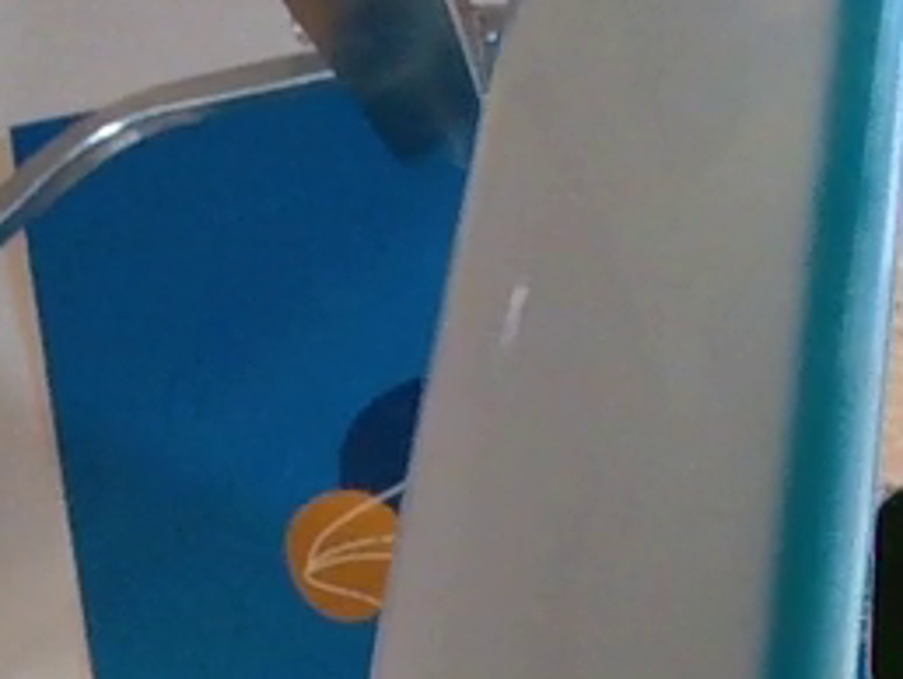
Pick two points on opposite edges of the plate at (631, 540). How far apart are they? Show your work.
Real size ≈ 2.0 cm
Opposite edges: (410, 477), (869, 533)
Size in the image = √((869 − 410)² + (533 − 477)²) = 462 px
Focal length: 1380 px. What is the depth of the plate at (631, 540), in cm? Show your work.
Depth = focal length × real size / size in the image = 1380 × 2.0 / 462 = 6.0 cm
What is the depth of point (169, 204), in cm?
65.2
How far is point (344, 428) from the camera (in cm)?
64.6
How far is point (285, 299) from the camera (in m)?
0.647
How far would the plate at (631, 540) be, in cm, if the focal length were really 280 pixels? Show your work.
Depth = focal length × real size / size in the image = 280 × 2.0 / 462 = 1.2 cm
